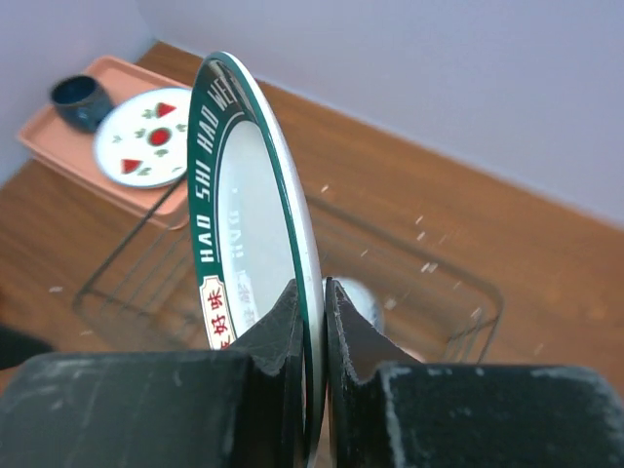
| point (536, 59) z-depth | 44 centimeters. |
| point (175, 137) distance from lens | 62 centimeters. |
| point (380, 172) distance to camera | 61 centimeters. |
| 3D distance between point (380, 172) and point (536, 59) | 25 centimeters. |
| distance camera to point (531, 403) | 3 centimeters. |
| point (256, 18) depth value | 61 centimeters. |
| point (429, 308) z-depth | 51 centimeters. |
